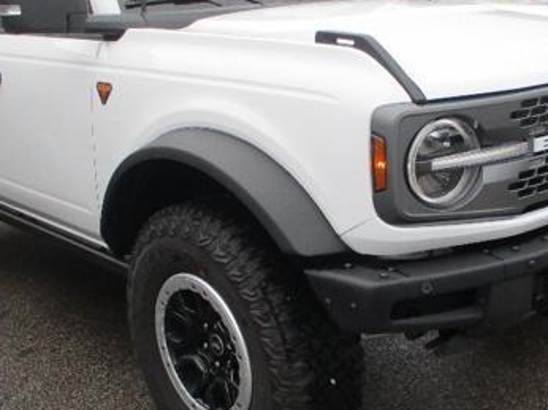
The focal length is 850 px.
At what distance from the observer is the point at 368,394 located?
11.2 ft

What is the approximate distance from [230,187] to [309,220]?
0.86 ft

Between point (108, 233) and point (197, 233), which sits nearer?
point (197, 233)

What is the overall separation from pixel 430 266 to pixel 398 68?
0.53 meters

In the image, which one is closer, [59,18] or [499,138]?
[499,138]

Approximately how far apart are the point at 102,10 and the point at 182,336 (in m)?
1.25

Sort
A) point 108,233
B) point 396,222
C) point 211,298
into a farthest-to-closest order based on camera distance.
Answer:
point 108,233, point 211,298, point 396,222

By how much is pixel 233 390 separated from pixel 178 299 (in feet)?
1.13

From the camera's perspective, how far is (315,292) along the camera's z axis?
2295mm

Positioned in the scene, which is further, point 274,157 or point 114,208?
point 114,208

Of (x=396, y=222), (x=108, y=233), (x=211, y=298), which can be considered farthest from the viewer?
(x=108, y=233)

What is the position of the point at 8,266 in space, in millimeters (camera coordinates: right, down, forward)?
(-1592, 370, 5115)

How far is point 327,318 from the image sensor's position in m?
2.50

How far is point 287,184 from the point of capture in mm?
2356

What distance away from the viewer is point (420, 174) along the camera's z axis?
2.22 m

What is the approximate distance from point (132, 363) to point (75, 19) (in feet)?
4.97

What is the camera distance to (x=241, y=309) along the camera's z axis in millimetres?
2482

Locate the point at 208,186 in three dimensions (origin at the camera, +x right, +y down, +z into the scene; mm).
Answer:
(-215, -63, 2775)

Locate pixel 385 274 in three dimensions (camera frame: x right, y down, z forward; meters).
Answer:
(0.29, 0.18, 2.22)

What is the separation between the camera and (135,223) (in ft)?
10.2

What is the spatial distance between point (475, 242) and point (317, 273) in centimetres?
45

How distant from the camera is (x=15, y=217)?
3870 millimetres

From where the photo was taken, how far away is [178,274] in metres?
2.70
